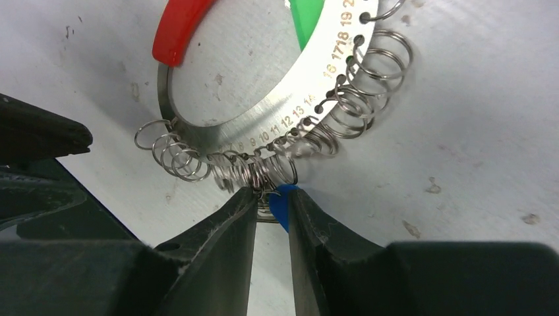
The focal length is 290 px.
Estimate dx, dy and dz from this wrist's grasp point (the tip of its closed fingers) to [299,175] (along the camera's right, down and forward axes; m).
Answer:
(0.015, -0.009, 0.000)

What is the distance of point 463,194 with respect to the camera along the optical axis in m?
0.121

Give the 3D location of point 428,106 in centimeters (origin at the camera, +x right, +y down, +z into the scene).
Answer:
(6.2, -2.1, 11.6)

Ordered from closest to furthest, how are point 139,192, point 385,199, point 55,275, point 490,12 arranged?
point 55,275, point 490,12, point 385,199, point 139,192

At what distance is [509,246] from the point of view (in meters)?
0.034

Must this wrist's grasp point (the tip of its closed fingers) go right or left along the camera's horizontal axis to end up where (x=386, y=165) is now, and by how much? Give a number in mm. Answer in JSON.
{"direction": "right", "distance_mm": 53}

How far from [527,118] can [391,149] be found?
49 millimetres

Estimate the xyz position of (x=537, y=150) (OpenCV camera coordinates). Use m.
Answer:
(0.098, -0.003, 0.106)

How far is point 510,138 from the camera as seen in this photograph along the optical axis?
10.8cm

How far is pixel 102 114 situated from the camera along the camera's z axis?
0.195 meters

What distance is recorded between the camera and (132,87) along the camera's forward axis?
17.6 centimetres

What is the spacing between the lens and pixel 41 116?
11.8cm

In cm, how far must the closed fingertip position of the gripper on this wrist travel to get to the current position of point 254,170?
1.7

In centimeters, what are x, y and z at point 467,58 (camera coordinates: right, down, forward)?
(7.1, -3.7, 10.6)

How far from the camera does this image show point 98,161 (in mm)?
213

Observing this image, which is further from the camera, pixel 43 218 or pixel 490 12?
pixel 43 218

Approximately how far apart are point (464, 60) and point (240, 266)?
4.41 inches

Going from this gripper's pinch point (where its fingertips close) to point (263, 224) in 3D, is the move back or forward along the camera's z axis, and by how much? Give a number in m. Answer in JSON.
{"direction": "forward", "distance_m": 0.021}

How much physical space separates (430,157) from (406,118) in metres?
0.020

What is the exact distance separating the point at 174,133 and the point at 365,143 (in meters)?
0.111

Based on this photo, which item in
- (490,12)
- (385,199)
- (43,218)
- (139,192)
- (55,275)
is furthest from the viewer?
(43,218)

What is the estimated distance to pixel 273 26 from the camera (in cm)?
13.0

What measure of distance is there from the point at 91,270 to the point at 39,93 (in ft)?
0.826

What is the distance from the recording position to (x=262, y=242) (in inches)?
6.88

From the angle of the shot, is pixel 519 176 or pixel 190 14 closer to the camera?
pixel 519 176

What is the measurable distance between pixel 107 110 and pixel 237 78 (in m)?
0.105

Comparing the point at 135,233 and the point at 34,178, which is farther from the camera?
the point at 135,233
